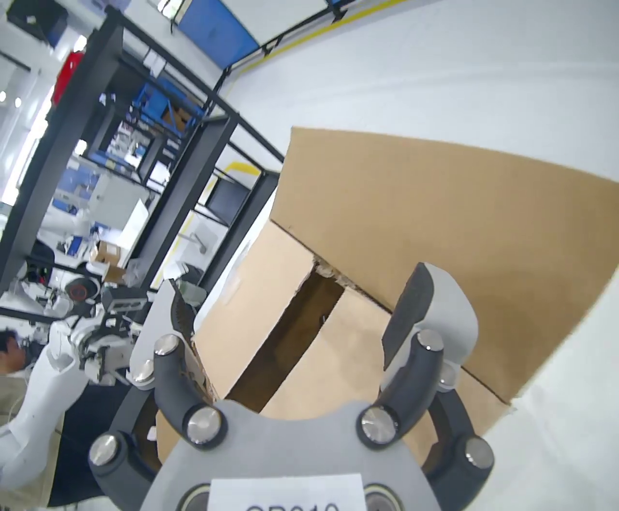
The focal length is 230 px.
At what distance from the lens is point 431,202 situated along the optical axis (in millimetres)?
160

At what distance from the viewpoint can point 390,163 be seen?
0.185 metres

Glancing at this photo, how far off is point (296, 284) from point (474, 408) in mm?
171

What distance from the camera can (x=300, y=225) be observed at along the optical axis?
0.274 metres

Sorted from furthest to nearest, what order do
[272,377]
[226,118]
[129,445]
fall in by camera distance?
[226,118] → [272,377] → [129,445]

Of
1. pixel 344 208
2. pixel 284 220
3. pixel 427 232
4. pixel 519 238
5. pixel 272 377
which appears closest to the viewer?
pixel 519 238

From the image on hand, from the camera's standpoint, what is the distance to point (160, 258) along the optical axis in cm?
66.2

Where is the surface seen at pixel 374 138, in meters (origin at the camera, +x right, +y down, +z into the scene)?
(0.061, -0.098, 0.197)

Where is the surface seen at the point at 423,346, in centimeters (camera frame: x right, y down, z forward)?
(3.7, 2.9, 7.0)

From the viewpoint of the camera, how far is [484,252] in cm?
13.5

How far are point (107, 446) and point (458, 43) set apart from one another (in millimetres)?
1776

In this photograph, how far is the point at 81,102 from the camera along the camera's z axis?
1.762ft

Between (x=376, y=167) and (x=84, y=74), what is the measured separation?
678 mm

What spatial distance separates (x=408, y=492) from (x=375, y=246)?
158 mm

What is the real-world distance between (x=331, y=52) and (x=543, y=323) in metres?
2.386

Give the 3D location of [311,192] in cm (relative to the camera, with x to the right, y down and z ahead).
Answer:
(0.9, -6.6, 26.1)

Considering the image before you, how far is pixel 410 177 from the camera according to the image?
0.565ft

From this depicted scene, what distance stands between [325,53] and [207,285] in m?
2.080

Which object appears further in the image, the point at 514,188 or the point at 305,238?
the point at 305,238

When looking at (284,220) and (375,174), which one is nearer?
(375,174)

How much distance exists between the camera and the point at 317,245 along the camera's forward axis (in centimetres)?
25.1

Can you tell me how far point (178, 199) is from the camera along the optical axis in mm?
714
